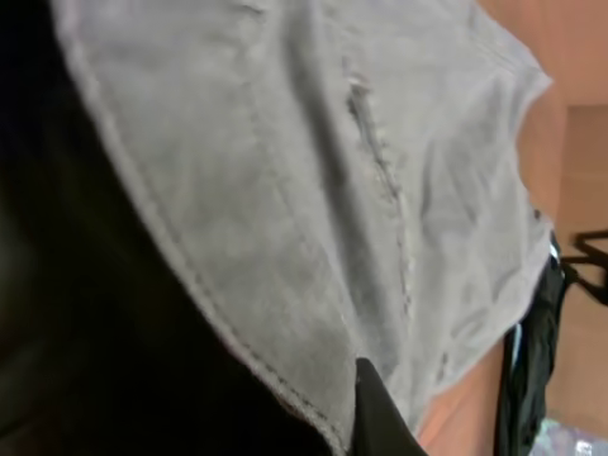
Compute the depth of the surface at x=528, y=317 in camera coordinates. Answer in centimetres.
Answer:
About 58.8 cm.
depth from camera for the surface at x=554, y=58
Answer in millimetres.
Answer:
About 733 mm.
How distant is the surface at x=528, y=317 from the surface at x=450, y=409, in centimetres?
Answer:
About 27.3 cm.
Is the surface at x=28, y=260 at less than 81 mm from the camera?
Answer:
No.
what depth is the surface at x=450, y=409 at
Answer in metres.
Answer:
About 0.400 m.
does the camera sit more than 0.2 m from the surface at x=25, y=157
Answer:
No.
